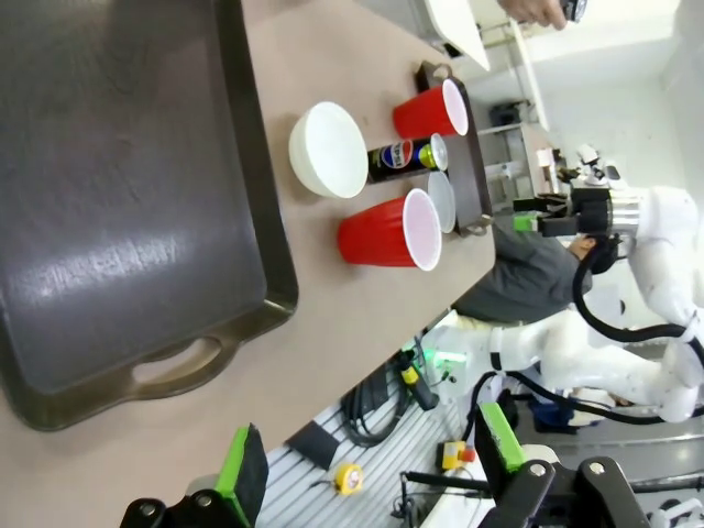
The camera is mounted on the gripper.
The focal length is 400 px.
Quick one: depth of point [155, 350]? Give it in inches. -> approx. 12.2 inches
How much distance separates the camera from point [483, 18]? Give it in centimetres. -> approx. 320.3 centimetres
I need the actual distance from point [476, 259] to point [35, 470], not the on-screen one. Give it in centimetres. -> approx. 93.7 centimetres
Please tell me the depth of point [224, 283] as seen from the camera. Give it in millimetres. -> approx. 379 millimetres
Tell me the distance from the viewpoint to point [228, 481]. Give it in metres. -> approx. 0.097 metres
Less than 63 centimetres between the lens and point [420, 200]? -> yep
